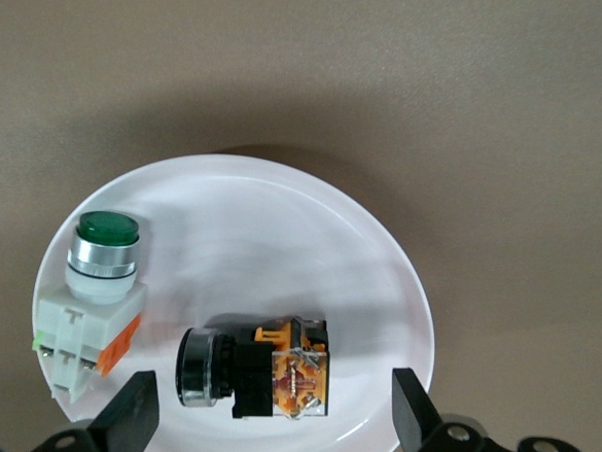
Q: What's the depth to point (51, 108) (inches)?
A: That's 6.9 in.
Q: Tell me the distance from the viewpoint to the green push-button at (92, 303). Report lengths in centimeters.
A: Somewhere near 16.6 cm.
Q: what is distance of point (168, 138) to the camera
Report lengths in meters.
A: Estimated at 0.177 m.
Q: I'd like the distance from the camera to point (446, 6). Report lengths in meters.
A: Looks like 0.155 m.
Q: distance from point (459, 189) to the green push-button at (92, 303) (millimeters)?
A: roughly 165 mm
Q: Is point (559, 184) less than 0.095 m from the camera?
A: No
